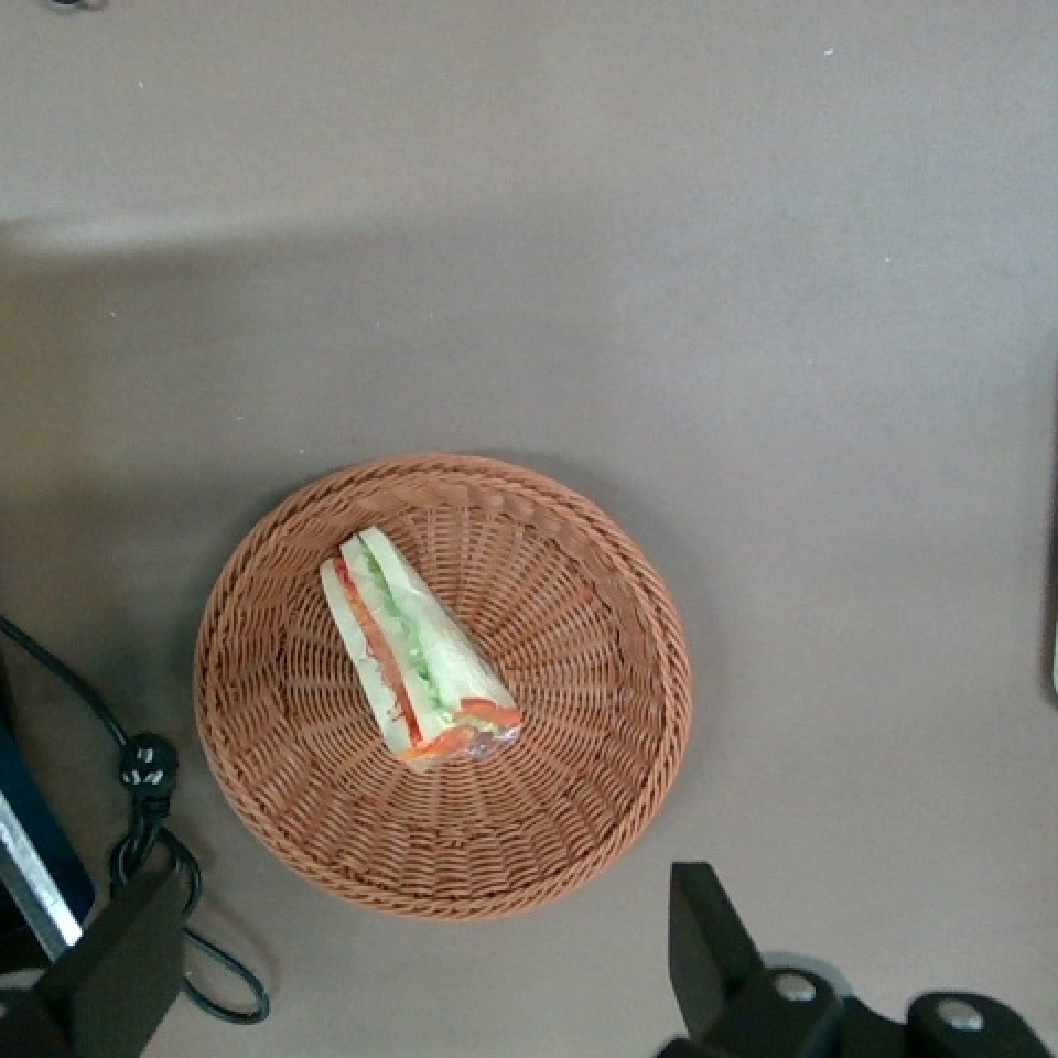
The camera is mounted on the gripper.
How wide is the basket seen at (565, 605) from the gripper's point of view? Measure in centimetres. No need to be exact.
29
